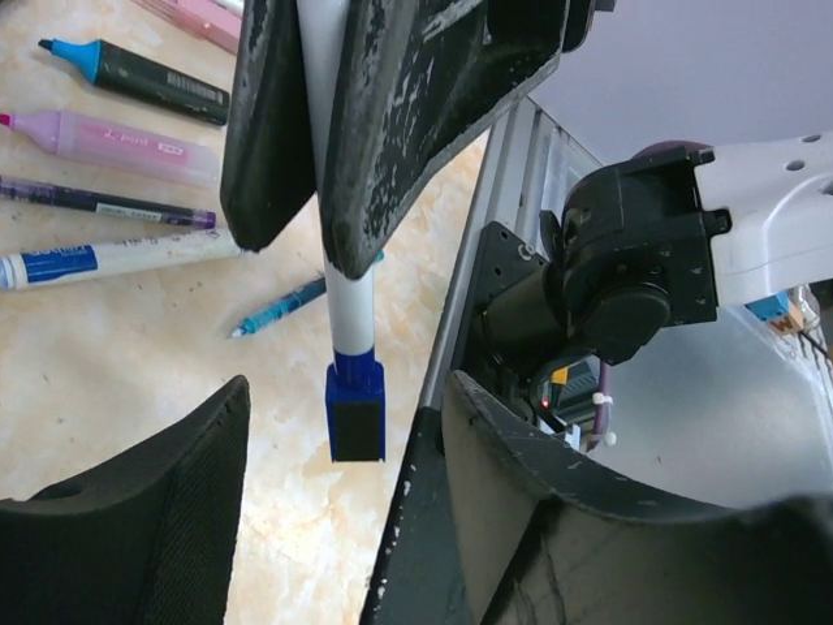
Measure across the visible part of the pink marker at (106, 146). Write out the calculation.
True size: about 2.2 cm
Endpoints: (102, 165), (113, 122)
Apparent size = sqrt((113 - 102)^2 + (165 - 122)^2) = 44 px
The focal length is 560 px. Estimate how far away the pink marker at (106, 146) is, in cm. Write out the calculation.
Depth = focal length * true size / apparent size = 560 * 2.2 / 44 = 28.0 cm
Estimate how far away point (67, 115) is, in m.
0.263
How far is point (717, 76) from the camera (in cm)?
51.1
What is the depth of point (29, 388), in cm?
22.0
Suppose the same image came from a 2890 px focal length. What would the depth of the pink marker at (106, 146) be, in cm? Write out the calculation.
Depth = focal length * true size / apparent size = 2890 * 2.2 / 44 = 144.5 cm
